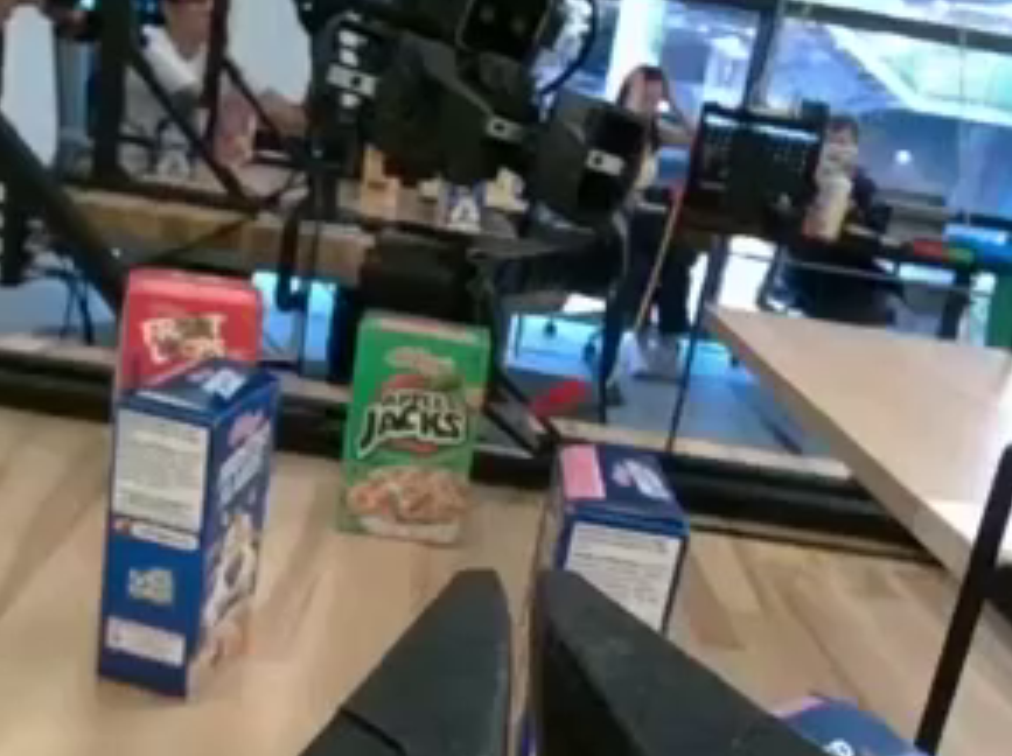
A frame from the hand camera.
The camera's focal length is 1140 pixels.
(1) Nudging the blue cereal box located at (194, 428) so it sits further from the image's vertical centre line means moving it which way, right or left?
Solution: Left
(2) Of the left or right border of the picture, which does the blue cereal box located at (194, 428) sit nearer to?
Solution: Left
